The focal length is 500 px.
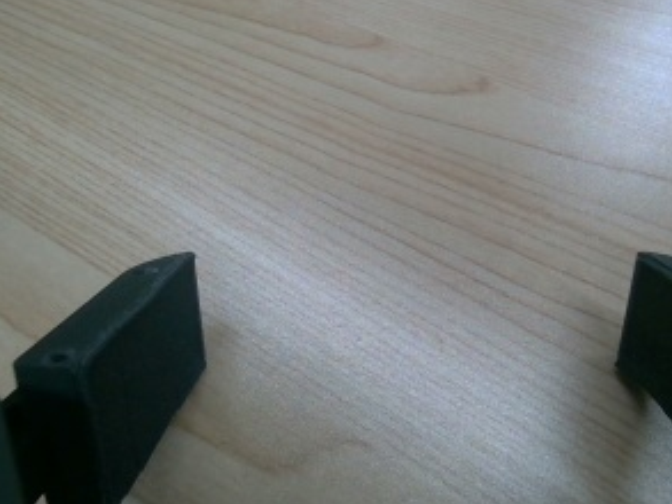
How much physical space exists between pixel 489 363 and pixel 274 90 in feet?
0.296

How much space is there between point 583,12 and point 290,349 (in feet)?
0.432

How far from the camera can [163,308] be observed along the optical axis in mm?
77

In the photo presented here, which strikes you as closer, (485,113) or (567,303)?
(567,303)

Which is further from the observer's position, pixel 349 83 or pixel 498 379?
pixel 349 83

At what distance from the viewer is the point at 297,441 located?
0.095 metres

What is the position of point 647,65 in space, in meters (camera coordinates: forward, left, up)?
(0.133, -0.088, 0.053)

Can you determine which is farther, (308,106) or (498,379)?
(308,106)

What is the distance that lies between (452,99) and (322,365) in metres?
0.078

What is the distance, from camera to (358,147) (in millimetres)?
126

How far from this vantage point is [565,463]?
89 mm

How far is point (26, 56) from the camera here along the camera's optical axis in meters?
0.149

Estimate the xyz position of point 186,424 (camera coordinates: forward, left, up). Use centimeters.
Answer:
(9.8, 2.8, -3.3)

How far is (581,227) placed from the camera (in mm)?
111

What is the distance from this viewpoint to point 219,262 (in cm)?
11.4

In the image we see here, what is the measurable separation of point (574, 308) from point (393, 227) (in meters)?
0.043

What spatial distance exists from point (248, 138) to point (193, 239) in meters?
0.031

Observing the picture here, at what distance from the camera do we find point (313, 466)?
93mm

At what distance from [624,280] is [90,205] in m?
0.124

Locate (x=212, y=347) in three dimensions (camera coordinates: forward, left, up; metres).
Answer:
(0.105, 0.025, -0.020)

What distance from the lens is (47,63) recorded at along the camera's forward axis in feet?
0.482
